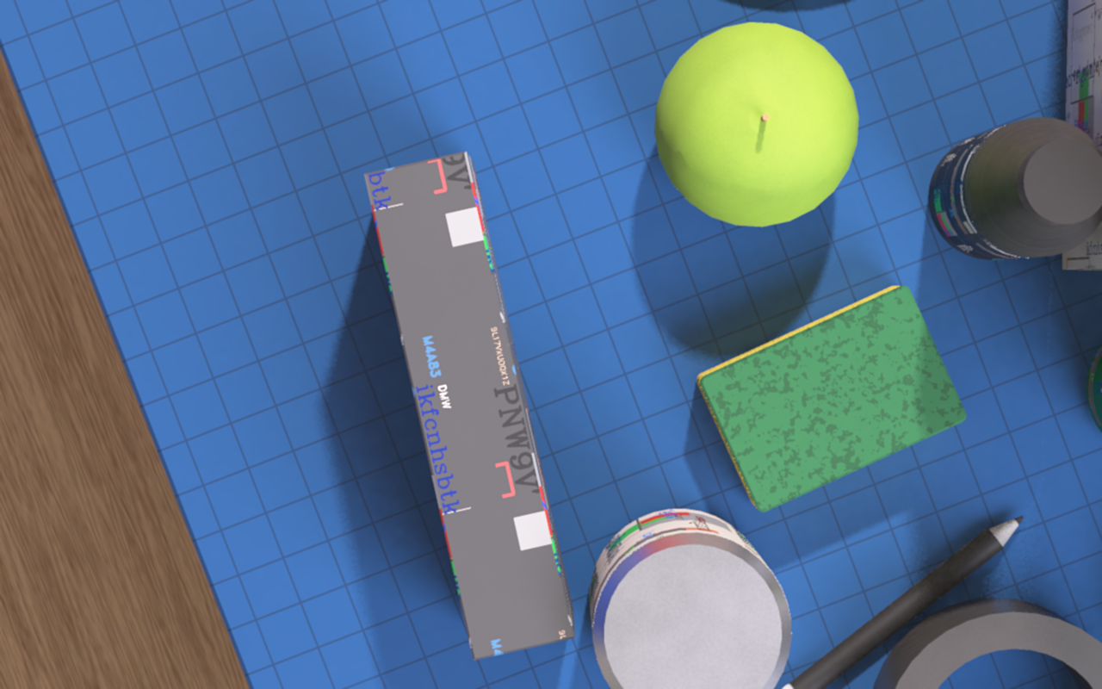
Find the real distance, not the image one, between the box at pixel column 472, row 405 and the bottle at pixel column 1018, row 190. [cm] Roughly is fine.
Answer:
Straight-line distance, the box at pixel column 472, row 405 to the bottle at pixel column 1018, row 190: 22 centimetres.
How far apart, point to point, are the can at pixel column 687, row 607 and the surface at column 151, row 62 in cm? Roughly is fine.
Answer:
distance from the can at pixel column 687, row 607 to the surface at column 151, row 62 is roughly 32 centimetres
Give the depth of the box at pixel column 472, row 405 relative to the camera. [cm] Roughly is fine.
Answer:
In this image, the depth of the box at pixel column 472, row 405 is roughly 96 centimetres.
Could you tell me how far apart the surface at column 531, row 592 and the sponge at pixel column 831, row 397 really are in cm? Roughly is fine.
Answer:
The straight-line distance between the surface at column 531, row 592 and the sponge at pixel column 831, row 397 is 15 centimetres.
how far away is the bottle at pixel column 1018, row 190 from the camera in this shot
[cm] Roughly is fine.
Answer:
The camera is separated from the bottle at pixel column 1018, row 190 by 90 centimetres.
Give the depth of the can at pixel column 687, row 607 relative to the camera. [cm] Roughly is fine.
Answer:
From the lens, the can at pixel column 687, row 607 is about 94 centimetres away.
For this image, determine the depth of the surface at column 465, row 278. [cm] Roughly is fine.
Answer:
The estimated depth of the surface at column 465, row 278 from the camera is 96 centimetres.
